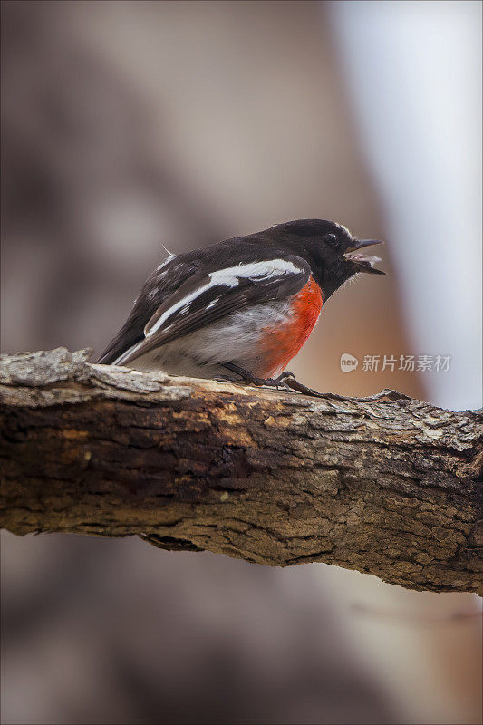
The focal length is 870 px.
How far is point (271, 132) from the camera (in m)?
0.385
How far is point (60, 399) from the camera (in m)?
0.232
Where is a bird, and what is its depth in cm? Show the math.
Location: (238, 304)
Endpoints: (97, 361), (380, 241)
Size in the image = √((380 − 97)² + (361 − 241)²) = 307 px
True size ≈ 11.5 cm
Distance = focal length × true size / size in the image = 870 × 11.5 / 307 = 32.6 cm
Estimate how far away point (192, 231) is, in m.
0.383
